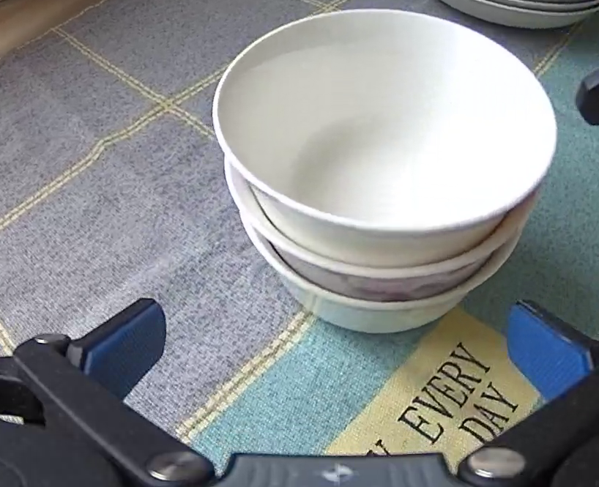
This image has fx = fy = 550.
what's the gap in depth from the point at x=367, y=91 to the point at x=149, y=18

The point at x=149, y=18 sits 6.5 inches further back.

what's the gap in depth from the point at x=6, y=402 to the point at x=365, y=319

The point at x=365, y=319 sits 3.7 inches further back.

what's the gap in depth from the point at x=244, y=177 to the point at x=24, y=45

The point at x=24, y=45 sits 8.4 inches further back.

Estimate the true distance between the point at x=170, y=23 and the point at x=149, y=18.

roughly 0.9 inches

What distance is the point at x=170, y=23 from the camera at?

Roughly 14.6 inches.

Find the distance between the point at x=365, y=319 and the point at x=24, y=45.

~13.6 inches

Give the 3D distance separating the point at x=6, y=402 and the point at x=244, y=177.

Estimated: 3.5 inches.

